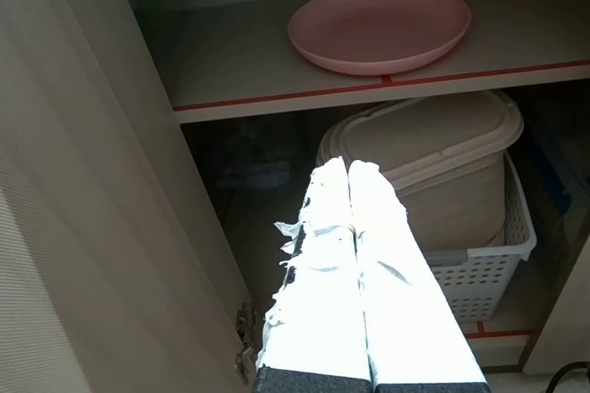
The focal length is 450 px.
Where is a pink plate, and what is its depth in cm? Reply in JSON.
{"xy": [374, 29], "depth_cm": 52.7}
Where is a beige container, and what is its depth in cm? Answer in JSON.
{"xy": [435, 141], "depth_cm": 52.0}
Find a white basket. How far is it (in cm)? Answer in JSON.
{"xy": [472, 271], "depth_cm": 58.9}
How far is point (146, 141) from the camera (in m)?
0.38
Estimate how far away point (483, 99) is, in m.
0.54
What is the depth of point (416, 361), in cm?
7.0
